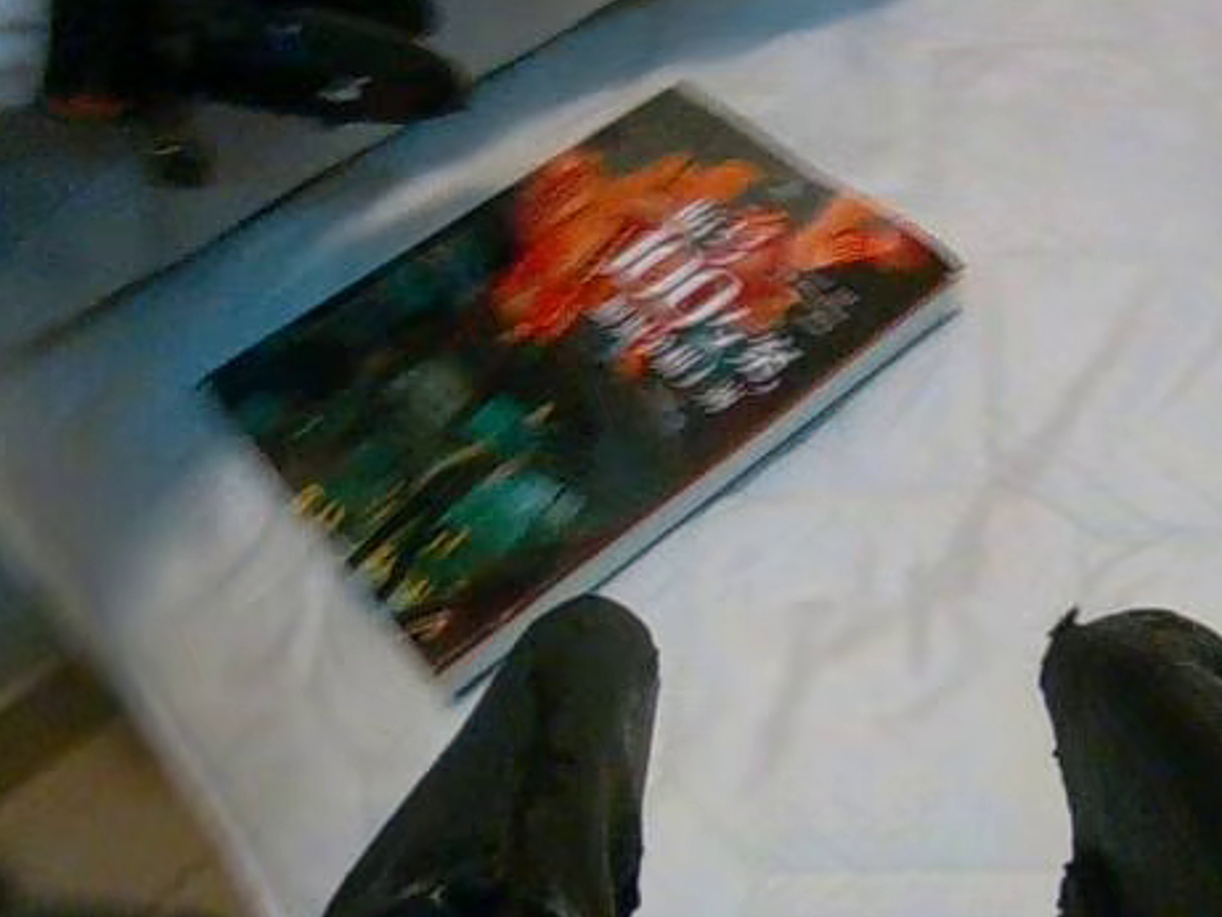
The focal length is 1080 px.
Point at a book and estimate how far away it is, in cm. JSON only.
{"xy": [536, 388], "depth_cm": 32.4}
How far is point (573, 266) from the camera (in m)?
0.35
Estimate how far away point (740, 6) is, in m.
0.43
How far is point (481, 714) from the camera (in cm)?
8.1
